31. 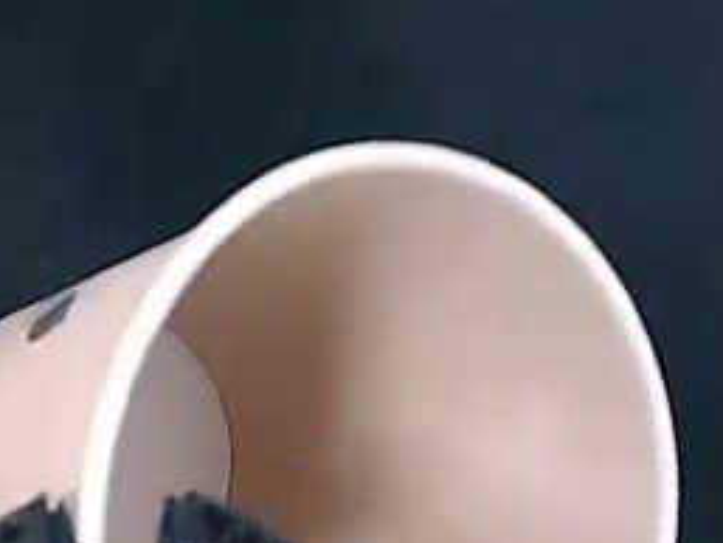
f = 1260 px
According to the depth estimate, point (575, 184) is 23.4 centimeters from the camera.
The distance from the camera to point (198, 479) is 20.5 centimeters.
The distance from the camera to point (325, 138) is 22.1 centimeters.
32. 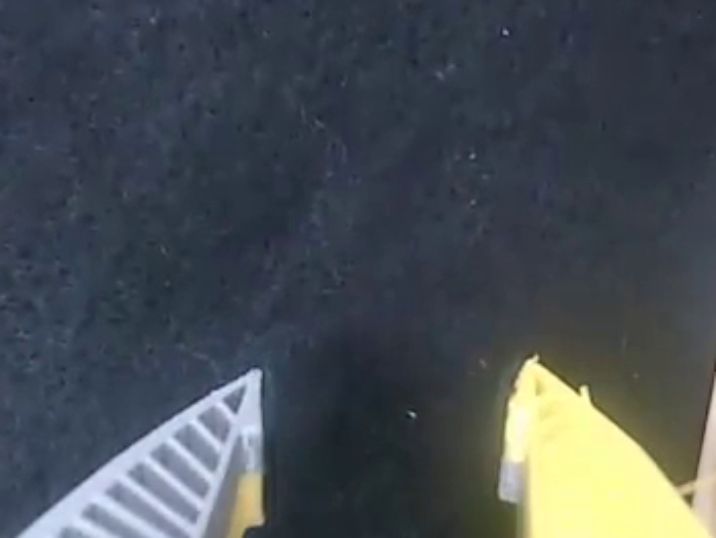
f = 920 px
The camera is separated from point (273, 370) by 15.1 centimeters.
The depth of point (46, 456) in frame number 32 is 14.8 centimeters.
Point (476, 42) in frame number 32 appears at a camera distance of 15.3 centimeters.
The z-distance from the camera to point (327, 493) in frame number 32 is 15.1 centimeters.
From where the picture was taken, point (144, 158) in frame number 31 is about 21.1 centimeters away.
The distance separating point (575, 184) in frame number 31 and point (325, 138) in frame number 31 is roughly 4.6 centimeters.
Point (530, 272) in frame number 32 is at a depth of 15.3 centimeters.
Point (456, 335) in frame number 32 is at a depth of 15.2 centimeters.
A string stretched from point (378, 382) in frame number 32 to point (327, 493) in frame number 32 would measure 2.0 centimeters.
